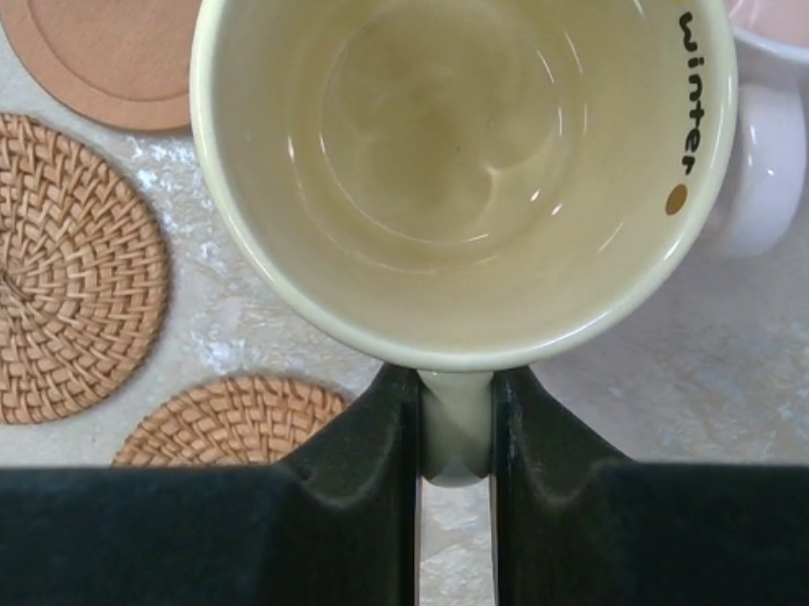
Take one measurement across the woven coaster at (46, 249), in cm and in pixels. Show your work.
Physical span ≈ 9.4 cm
Edge pixels: (48, 128), (48, 420)
Span in the image = 420 - 128 = 292 px
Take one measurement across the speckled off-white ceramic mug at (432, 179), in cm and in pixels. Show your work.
Physical span ≈ 7.5 cm
Edge pixels: (207, 179), (721, 179)
Span in the image = 721 - 207 = 514 px
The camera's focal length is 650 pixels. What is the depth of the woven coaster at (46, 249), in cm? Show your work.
Distance from the camera = focal length · physical span / span in the image = 650 · 9.4 / 292 = 20.9 cm
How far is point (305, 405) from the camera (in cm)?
21.6
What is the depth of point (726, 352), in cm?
23.3
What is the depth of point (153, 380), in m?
0.216
